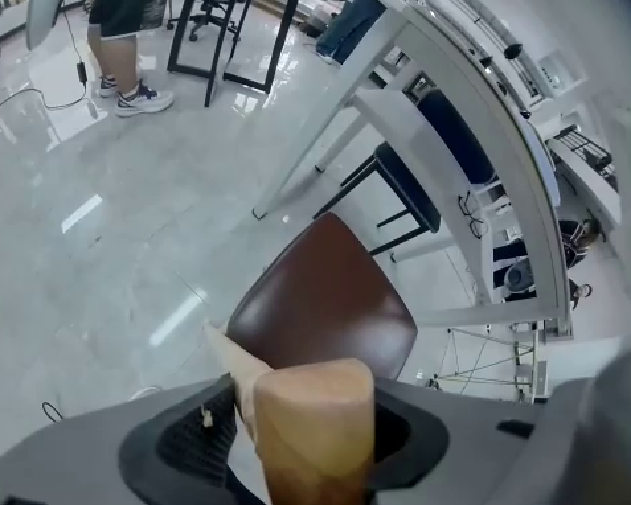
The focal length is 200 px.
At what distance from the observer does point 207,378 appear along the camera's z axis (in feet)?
1.716

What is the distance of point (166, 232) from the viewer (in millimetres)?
598

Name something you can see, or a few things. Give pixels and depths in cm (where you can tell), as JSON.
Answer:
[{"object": "seat", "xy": [324, 304], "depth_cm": 36.1}, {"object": "wooden rail", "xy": [311, 489]}]

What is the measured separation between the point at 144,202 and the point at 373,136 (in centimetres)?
171.1

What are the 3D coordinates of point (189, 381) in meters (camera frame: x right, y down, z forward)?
(-0.404, 0.423, 0.492)

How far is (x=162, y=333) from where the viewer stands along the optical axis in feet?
1.618

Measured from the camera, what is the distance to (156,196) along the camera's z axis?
24.14 inches

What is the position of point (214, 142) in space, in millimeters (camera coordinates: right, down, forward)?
(-451, -536, 817)

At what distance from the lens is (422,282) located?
133.2cm

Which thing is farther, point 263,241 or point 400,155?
point 263,241

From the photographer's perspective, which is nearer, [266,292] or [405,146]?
[266,292]

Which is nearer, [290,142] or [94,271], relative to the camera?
[94,271]

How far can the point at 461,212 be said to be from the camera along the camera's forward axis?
0.505 m

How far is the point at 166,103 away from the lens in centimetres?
71.6

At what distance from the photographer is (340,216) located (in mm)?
1072

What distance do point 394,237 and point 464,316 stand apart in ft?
2.624

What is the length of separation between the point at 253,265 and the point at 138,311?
0.444 meters

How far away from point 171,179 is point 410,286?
1.409m
